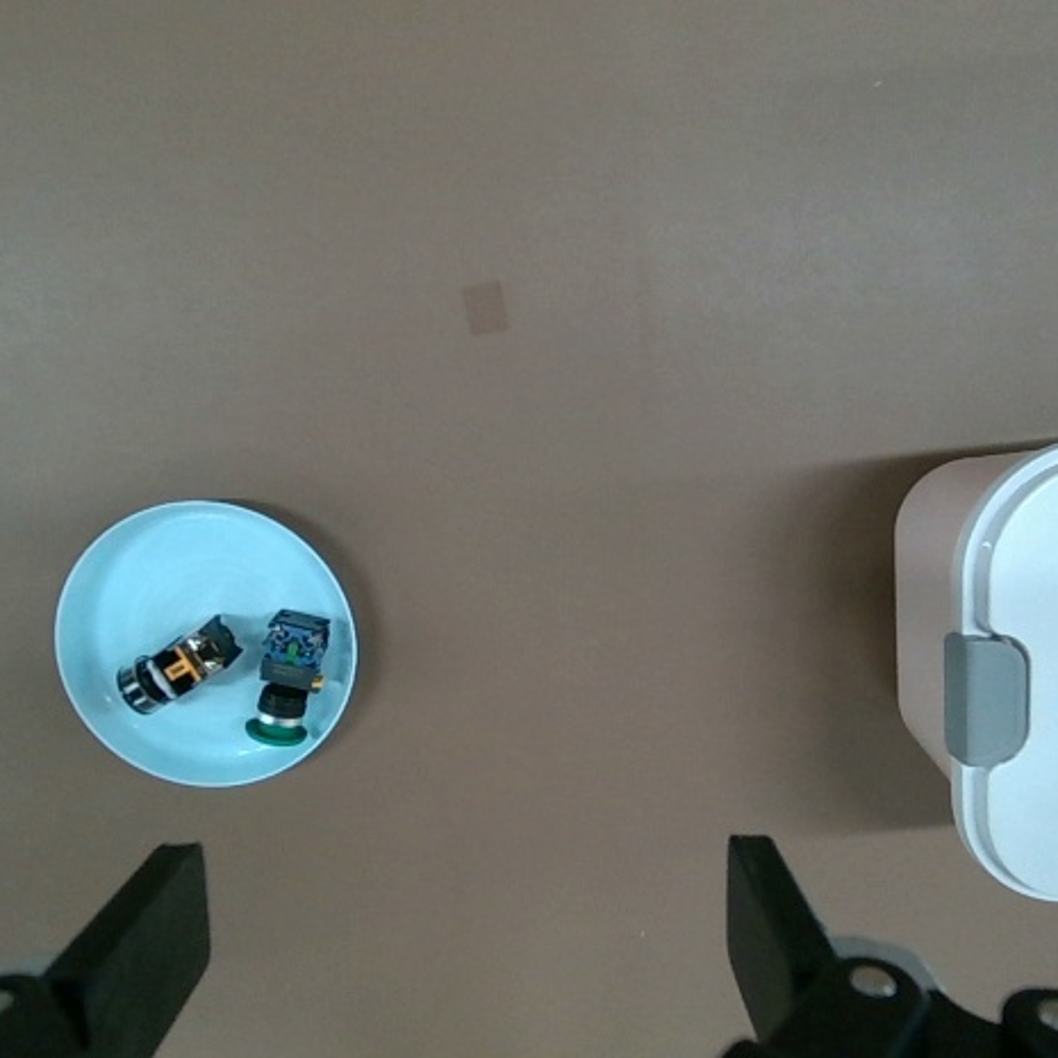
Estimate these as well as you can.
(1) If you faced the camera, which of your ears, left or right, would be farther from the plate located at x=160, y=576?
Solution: left
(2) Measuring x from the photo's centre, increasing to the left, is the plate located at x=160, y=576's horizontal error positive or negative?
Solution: positive
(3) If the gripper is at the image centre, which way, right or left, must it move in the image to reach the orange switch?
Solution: left
